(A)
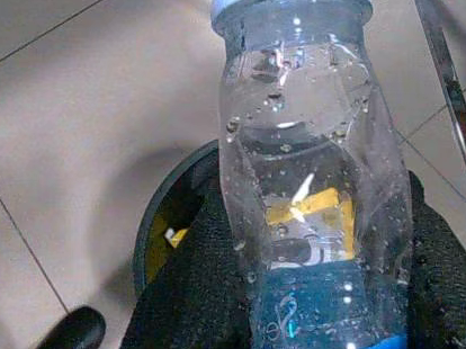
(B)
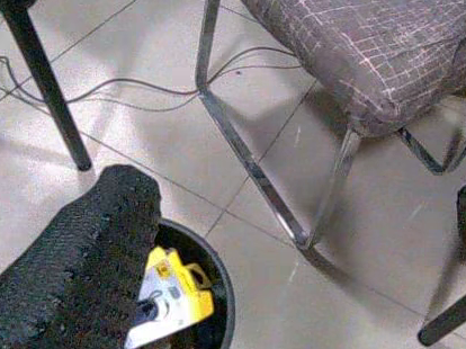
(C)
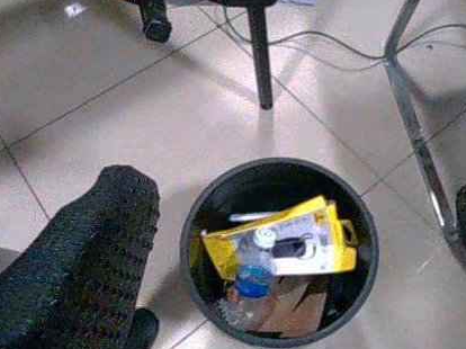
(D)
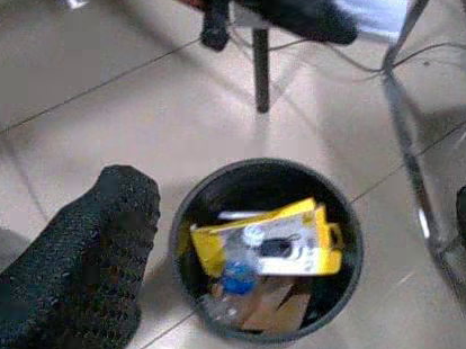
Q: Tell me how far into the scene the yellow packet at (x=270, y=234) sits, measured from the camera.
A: 27in
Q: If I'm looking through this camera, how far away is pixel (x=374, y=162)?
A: 38in
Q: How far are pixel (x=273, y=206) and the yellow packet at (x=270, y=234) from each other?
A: 3in
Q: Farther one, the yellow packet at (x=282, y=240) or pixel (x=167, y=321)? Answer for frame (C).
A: pixel (x=167, y=321)
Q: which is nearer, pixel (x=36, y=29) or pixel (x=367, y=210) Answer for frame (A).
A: pixel (x=367, y=210)
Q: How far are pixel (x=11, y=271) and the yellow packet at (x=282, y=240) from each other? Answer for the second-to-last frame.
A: 24in
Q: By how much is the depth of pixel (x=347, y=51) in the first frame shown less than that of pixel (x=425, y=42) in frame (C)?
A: 39in
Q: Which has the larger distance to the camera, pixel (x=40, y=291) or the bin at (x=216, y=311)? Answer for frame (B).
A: the bin at (x=216, y=311)
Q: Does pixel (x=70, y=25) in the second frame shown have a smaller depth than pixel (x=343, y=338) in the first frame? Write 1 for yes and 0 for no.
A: 0
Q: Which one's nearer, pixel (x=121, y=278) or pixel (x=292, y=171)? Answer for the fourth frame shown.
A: pixel (x=121, y=278)
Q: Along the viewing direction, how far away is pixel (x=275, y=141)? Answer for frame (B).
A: 40in
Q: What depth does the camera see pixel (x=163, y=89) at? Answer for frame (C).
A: 42in
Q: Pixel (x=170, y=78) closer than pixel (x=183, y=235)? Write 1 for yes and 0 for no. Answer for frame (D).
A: 0
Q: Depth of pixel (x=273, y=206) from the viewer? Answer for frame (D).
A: 29in
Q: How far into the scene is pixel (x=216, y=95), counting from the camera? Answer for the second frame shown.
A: 43in
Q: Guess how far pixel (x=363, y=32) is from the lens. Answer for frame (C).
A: 43in
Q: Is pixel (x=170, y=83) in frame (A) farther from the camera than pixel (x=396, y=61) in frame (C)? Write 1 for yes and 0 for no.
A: 0
